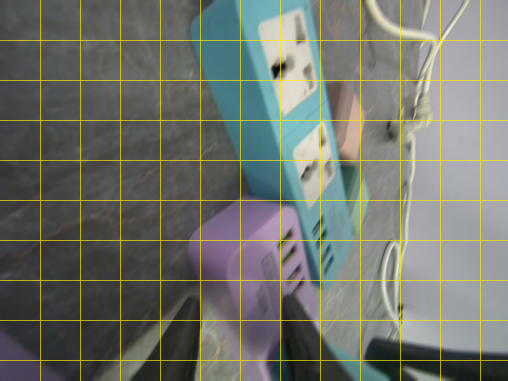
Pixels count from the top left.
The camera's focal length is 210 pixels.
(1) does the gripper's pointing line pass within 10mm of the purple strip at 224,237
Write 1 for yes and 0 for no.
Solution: 0
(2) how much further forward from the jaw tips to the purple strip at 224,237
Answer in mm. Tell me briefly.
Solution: I'd say 12mm.
